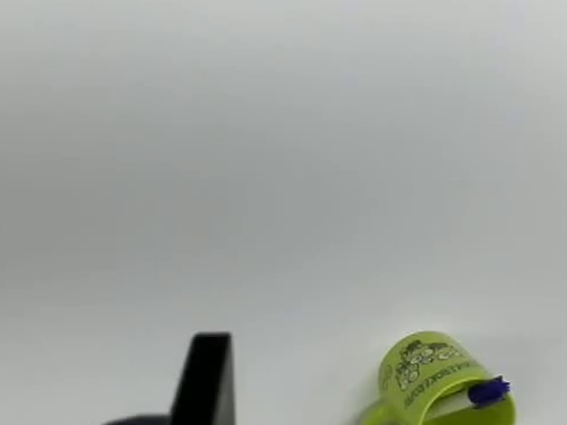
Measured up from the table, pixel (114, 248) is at 0 cm.
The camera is 63 cm above the table.
